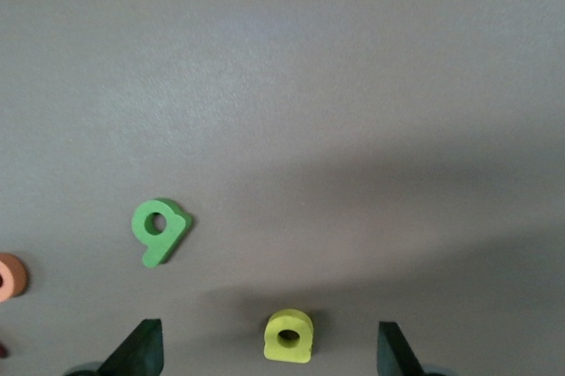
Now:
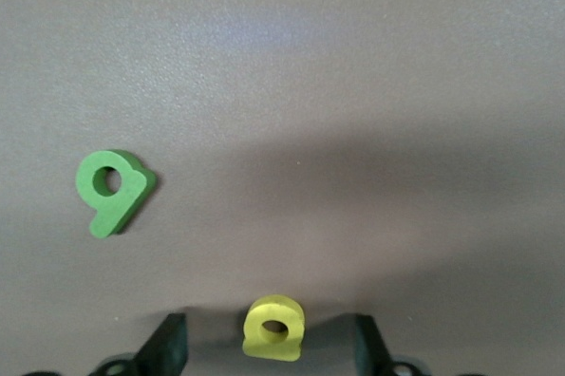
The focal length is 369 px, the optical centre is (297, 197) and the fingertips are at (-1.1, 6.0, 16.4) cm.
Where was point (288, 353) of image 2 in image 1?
[301, 356]
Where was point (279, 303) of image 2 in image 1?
[292, 315]
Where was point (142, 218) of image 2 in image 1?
[182, 250]
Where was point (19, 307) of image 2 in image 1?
[86, 323]
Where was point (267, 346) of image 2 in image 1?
[283, 351]
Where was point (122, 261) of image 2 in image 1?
[167, 285]
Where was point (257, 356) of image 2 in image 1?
[276, 359]
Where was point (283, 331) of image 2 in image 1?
[296, 338]
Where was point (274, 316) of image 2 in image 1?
[288, 326]
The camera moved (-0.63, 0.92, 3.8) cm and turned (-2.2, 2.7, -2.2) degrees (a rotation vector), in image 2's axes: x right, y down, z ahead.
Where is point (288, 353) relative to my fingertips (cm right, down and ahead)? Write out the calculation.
Same point in image 1: (301, 356)
Lens distortion: small
With the camera's turn undone = (301, 356) rotated by (2.2, -2.7, 2.2) degrees = (278, 339)
Disparity in y = 339 - 353 = -14 px
Pixels from centre = 339 - 197 = 142 px
Depth = (focal length * move down - pixels from centre * move ahead) / disparity = (369 * 0.92 - 142 * 3.8) / (-14) = (339.48 - 539.6) / (-14) = -200.12 / (-14) = 14.3 cm
Right of the camera = (x - centre x) * depth / focal length = (288 - 297) * 14.3 / 369 = -0.3 cm
Down from the camera = (y - centre y) * depth / focal length = (353 - 197) * 14.3 / 369 = 6.0 cm
Offset = (right, down, depth) - fingertips = (-0.3, 6.0, 14.3) - (-1.1, 6.0, 16.4) = (0.8, 0.0, -2.1) cm
Would closing now pinch that exact spot? yes
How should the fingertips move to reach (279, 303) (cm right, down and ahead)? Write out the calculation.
Same point in image 1: (292, 315)
Lens distortion: small
With the camera's turn undone = (292, 315) rotated by (2.2, -2.7, 2.2) degrees = (271, 299)
Disparity in x = 271 - 279 = -8 px, too small to triangulate
Estimated depth: about 14.8 cm
Right of the camera = (x - centre x) * depth / focal length = (279 - 297) * 14.8 / 369 = -0.7 cm
Down from the camera = (y - centre y) * depth / focal length = (303 - 197) * 14.8 / 369 = 4.3 cm
Offset = (right, down, depth) - fingertips = (-0.7, 4.3, 14.8) - (-1.1, 6.0, 16.4) = (0.4, -1.7, -1.6) cm
Would closing now pinch that exact spot? no
